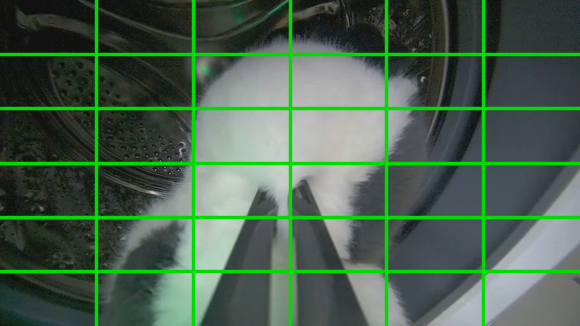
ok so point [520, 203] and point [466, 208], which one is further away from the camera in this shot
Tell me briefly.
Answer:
Point [466, 208] is deeper.
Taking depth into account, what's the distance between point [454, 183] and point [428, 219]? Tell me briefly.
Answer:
They're about 0.037m apart.
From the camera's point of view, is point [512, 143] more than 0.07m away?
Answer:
Yes
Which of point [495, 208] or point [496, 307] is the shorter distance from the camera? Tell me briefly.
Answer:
Point [495, 208] is in front.
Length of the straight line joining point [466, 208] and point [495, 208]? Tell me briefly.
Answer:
Approximately 0.018m.
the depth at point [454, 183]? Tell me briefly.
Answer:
About 0.161m from the camera.
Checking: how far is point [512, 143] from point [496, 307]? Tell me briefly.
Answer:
Just about 0.175m.
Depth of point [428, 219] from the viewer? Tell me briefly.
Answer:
0.179m, roughly.
